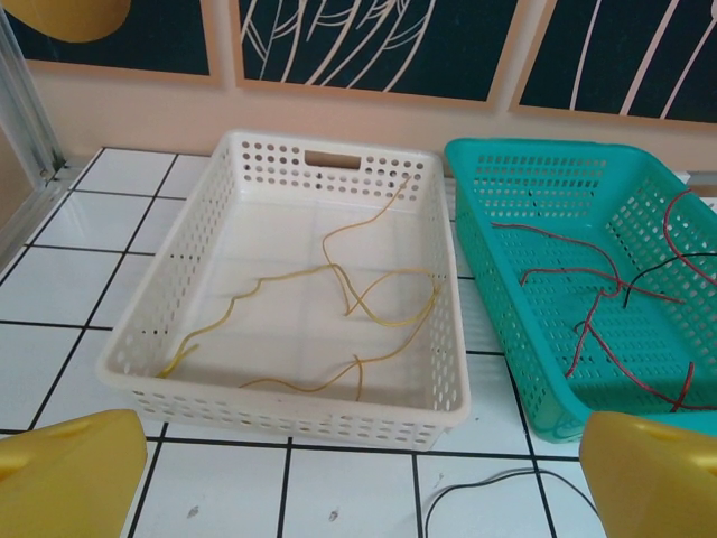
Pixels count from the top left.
Query: Would you say the white perforated plastic basket at (x=147, y=325) is wider than 100 mm?
A. Yes B. No
Result: A.
Query: Toward which side of the frame must the white perforated plastic basket at (x=147, y=325) be moved to get to the teal perforated plastic basket at (x=504, y=191)? Pick left or right.
A. right B. left
Result: A.
Query: To put the white perforated plastic basket at (x=147, y=325) at the teal perforated plastic basket at (x=504, y=191), which way in the frame must it move? Pick up or down.
A. down B. up
Result: B.
Query: If the teal perforated plastic basket at (x=504, y=191) were pushed to the white perforated plastic basket at (x=147, y=325), would it move closer to the viewer or farther from the viewer?
A. farther B. closer
Result: B.
